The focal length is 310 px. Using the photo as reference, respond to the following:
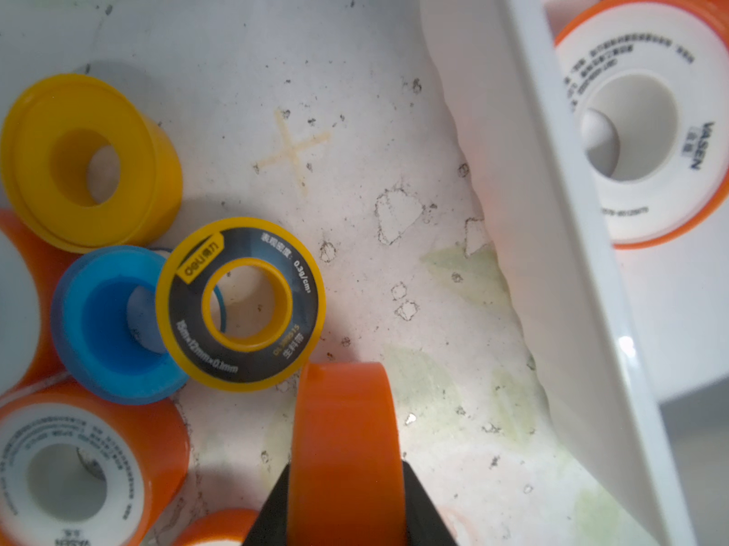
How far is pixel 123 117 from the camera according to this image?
0.336 feet

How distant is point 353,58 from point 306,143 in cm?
3.5

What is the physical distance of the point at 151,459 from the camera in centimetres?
10.3

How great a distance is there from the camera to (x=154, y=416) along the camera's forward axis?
0.368ft

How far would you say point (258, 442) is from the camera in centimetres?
12.8

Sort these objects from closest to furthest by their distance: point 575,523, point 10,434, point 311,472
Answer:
1. point 311,472
2. point 10,434
3. point 575,523

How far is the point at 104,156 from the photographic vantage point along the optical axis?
0.117 m

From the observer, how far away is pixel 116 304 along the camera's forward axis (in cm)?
11.0

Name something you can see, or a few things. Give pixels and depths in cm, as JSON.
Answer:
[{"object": "black-labelled roll", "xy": [239, 303], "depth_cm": 12.4}, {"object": "yellow roll", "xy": [83, 161], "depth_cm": 11.3}, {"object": "blue roll", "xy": [116, 325], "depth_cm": 11.1}]

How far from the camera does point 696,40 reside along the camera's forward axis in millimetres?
101

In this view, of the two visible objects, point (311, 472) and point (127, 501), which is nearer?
point (311, 472)

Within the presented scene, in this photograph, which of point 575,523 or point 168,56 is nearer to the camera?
point 168,56

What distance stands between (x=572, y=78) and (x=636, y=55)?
1.8 centimetres

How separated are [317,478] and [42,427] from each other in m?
0.108

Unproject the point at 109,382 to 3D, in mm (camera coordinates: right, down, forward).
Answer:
(-90, 36, 101)

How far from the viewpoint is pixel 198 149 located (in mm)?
120

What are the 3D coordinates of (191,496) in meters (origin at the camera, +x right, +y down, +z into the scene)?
(-0.078, 0.094, 0.127)

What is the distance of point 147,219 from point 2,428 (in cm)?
8.5
